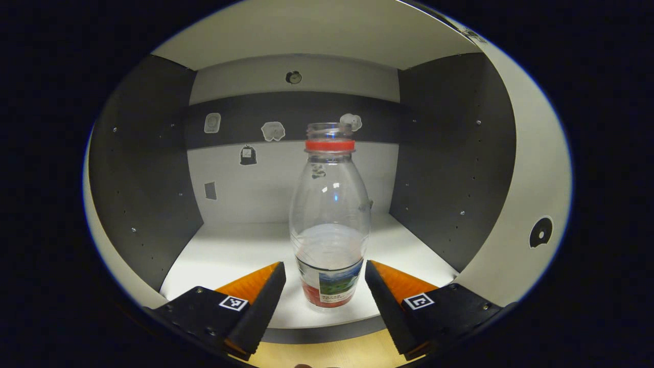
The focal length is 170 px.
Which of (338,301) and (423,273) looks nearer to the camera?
(338,301)

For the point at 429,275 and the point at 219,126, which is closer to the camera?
the point at 429,275

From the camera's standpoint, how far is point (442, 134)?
0.215 m

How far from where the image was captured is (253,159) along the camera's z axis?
0.302m

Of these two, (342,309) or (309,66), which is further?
(309,66)

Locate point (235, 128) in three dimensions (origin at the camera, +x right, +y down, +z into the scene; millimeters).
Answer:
(-179, -131, 268)

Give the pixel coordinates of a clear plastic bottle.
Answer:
[329, 219]

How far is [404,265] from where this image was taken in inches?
8.82

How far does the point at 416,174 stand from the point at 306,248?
11.41 inches

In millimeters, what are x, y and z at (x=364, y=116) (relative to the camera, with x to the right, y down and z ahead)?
(81, -169, 311)

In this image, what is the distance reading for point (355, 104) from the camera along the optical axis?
0.297 metres

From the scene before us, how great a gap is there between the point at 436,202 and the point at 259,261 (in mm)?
332

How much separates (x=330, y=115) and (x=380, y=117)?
0.370 feet

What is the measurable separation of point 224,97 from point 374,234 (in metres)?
0.454

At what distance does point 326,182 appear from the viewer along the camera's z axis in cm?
9.4

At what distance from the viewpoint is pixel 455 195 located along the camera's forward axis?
0.201m

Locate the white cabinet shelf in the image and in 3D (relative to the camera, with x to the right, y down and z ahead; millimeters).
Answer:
[229,255], at (-177, 143, 236)

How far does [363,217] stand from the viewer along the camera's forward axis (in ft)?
0.349

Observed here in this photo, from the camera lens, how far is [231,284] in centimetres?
8.6
